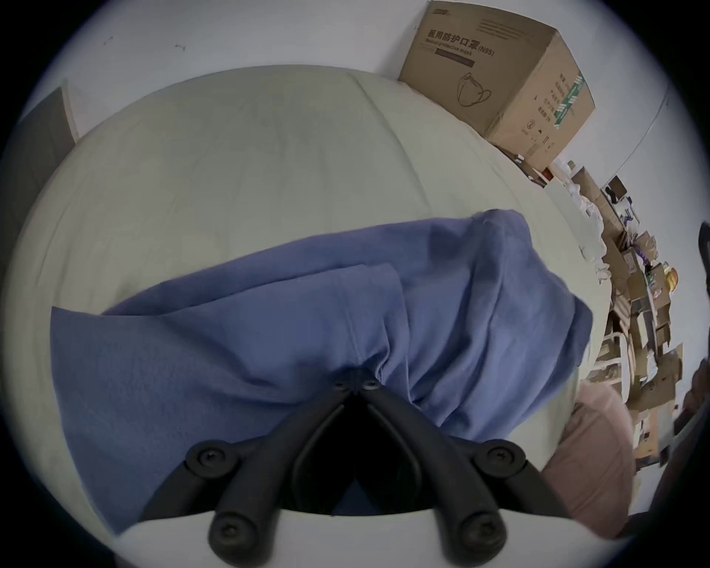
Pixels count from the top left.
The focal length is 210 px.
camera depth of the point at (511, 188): 12 in
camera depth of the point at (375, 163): 7 in
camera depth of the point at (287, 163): 6 in
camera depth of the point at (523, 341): 6 in
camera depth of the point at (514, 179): 13 in
